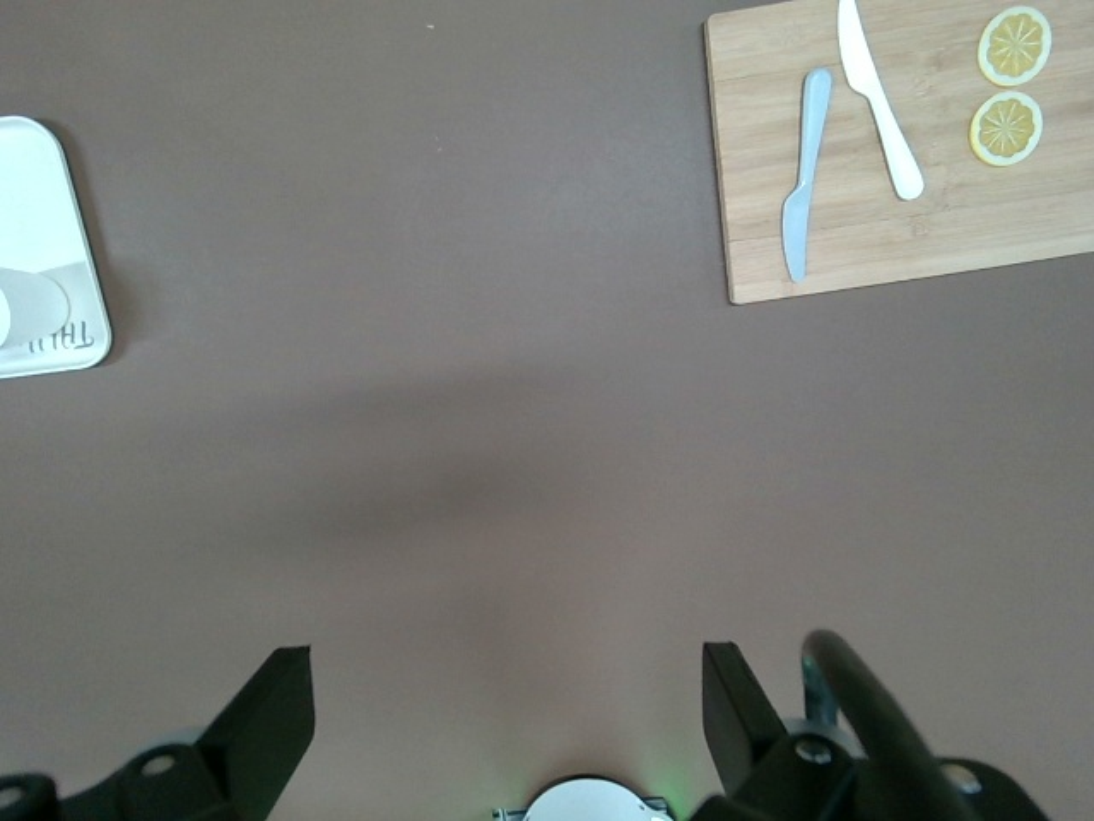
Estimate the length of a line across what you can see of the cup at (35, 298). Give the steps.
Real size ~ 5.9 cm
Opposite edges: (35, 274), (35, 339)
Apparent size = 339 - 274 = 65 px
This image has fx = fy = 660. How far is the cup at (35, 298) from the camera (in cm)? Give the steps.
Distance from the camera = focal length * real size / apparent size = 660 * 5.9 / 65 = 59.9 cm
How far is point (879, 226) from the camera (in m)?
0.580
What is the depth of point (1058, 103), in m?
0.562
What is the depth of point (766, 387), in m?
0.619
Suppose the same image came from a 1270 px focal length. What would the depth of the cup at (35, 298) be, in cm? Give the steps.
Distance from the camera = focal length * real size / apparent size = 1270 * 5.9 / 65 = 115.3 cm
